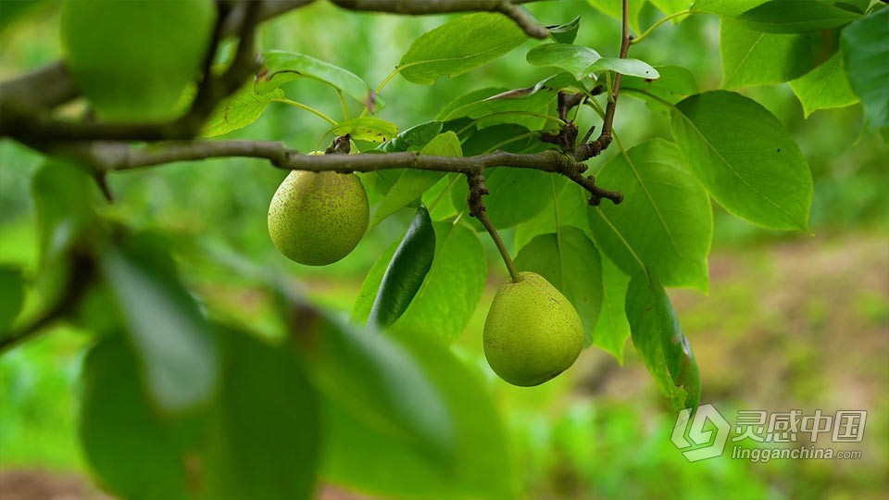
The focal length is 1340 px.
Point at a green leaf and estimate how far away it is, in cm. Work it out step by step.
Location: (163, 327)
Edges: (126, 247), (198, 405)
Span in the image = sqrt((198 - 126)^2 + (405 - 247)^2) = 174 px
True span: about 6.7 cm
Depth = focal length * true span / span in the image = 1340 * 6.7 / 174 = 51.6 cm
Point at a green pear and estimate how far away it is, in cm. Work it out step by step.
Location: (532, 331)
Edges: (531, 385), (532, 272)
Span in the image = sqrt((532 - 531)^2 + (385 - 272)^2) = 113 px
True span: about 7.3 cm
Depth = focal length * true span / span in the image = 1340 * 7.3 / 113 = 86.6 cm
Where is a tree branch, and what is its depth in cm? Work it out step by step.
Location: (325, 164)
Edges: (70, 150), (621, 196)
Span in the image = sqrt((621 - 70)^2 + (196 - 150)^2) = 553 px
True span: about 27.8 cm
Depth = focal length * true span / span in the image = 1340 * 27.8 / 553 = 67.4 cm
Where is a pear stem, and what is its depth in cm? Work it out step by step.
Location: (486, 221)
Edges: (467, 174), (516, 282)
Span in the image = sqrt((516 - 467)^2 + (282 - 174)^2) = 119 px
True span: about 7.4 cm
Depth = focal length * true span / span in the image = 1340 * 7.4 / 119 = 83.3 cm
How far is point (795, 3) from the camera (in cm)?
85.8
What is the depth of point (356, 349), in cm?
53.7
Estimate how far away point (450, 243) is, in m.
0.947
